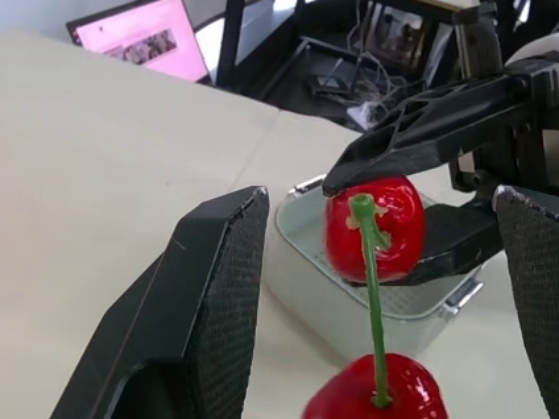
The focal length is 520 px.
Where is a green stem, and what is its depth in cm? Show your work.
Location: (364, 210)
Endpoints: (366, 194), (390, 403)
Size in pixels = √((390 − 366)² + (403 − 194)²) = 210 px
True size ≈ 4.3 cm
Distance = focal length × true size ÷ size in pixels = 520 × 4.3 ÷ 210 = 10.6 cm
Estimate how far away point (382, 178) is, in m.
0.131
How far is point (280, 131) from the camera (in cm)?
64.8
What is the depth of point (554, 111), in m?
0.156
